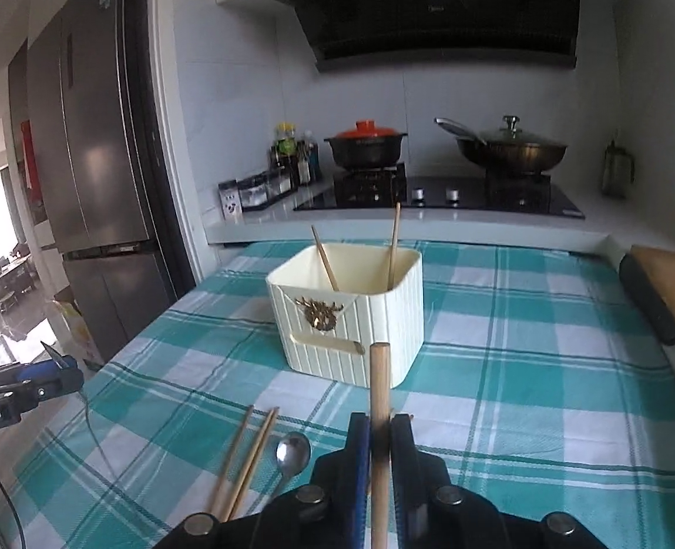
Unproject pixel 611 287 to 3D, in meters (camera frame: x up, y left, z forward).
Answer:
(-0.006, -0.493, 0.520)

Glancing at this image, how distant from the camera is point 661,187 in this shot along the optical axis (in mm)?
654

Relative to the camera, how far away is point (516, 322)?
0.478 m

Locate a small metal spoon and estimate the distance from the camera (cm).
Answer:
(289, 455), 31.4 cm

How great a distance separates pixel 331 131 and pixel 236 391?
1.154 m

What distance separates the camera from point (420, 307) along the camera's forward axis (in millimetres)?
434

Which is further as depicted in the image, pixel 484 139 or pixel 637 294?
pixel 484 139

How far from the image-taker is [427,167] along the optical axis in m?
1.268

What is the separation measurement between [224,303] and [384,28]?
3.227ft

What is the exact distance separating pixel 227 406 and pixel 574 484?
0.395m

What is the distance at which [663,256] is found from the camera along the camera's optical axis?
0.446m

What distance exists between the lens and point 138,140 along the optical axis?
872 millimetres

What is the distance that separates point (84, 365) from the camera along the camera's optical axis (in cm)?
190.3

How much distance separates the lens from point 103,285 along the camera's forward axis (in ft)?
4.160

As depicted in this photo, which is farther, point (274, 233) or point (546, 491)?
point (274, 233)

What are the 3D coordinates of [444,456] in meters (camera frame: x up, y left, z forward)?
(-0.171, -0.100, 0.300)

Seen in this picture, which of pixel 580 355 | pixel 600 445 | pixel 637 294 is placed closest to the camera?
pixel 600 445

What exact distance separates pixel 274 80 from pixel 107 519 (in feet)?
4.705
